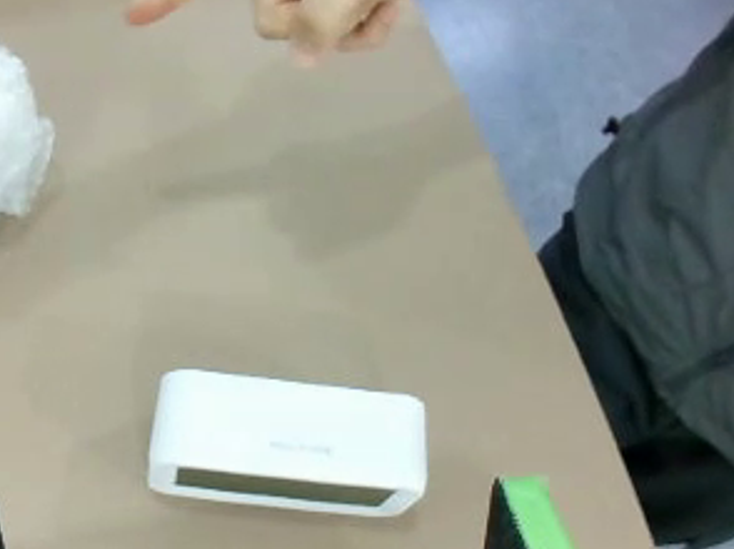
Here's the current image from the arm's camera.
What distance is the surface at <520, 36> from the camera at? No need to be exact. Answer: I'd say 201 cm.
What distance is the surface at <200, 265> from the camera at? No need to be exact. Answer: I'd say 54 cm.
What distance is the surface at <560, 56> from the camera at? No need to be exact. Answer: I'd say 202 cm.
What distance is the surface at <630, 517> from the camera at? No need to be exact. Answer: I'd say 52 cm.
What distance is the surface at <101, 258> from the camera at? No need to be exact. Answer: I'd say 52 cm.
